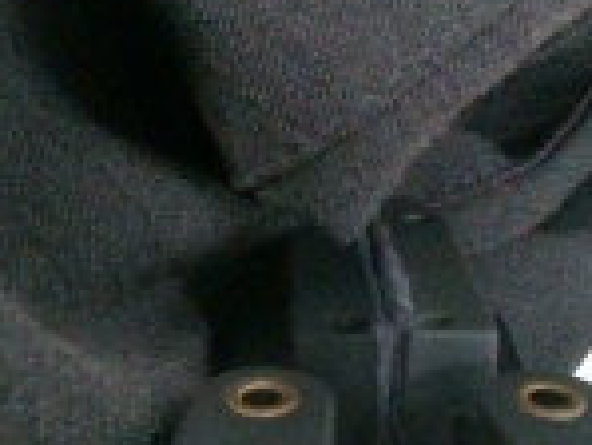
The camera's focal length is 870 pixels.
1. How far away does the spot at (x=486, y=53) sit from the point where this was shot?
The camera is 10.7 cm from the spot at (x=486, y=53).
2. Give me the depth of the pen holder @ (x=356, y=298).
I don't see any pen holder in this image.
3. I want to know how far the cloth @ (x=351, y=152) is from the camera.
It's roughly 9.8 cm from the lens.
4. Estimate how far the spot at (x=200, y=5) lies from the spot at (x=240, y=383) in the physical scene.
About 4.3 cm.
